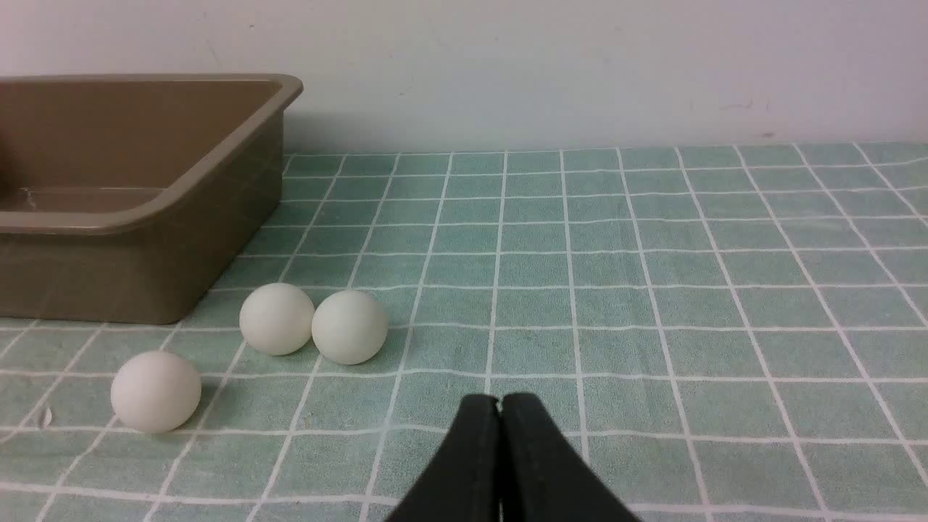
Please tell me the depth of the table tennis ball at <349, 321> as seen from the camera. (in millimeters) About 344 mm from the camera.
Give your best guess for how wide the table tennis ball at <349, 321> is. (in millimeters) Somewhere near 39 mm.
